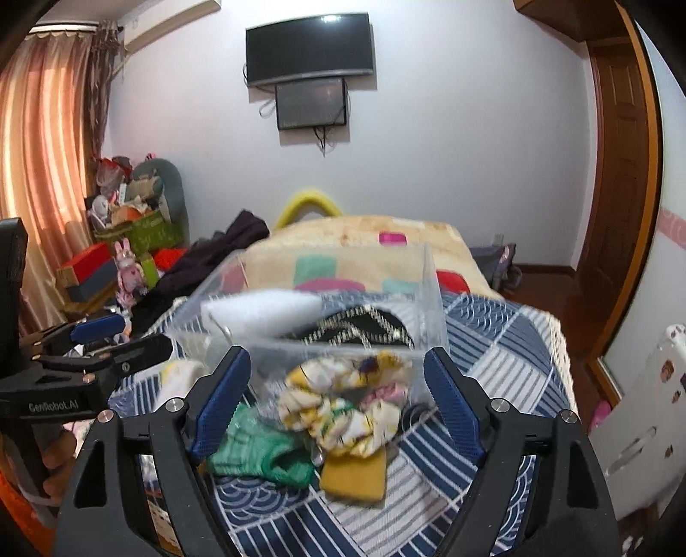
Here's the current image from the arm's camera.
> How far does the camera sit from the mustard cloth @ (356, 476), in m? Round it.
0.14
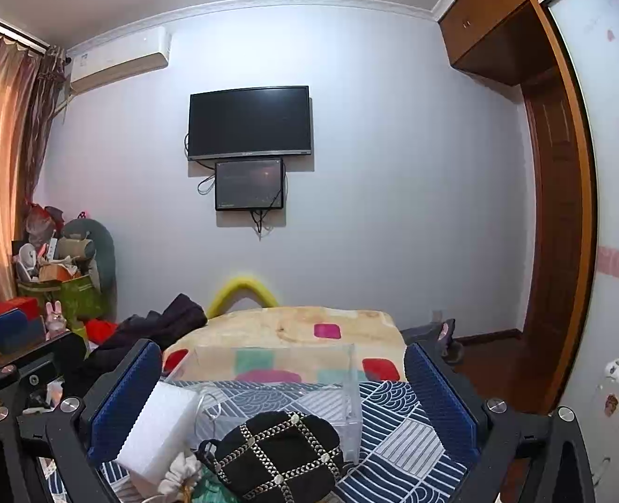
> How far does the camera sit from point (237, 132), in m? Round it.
1.54
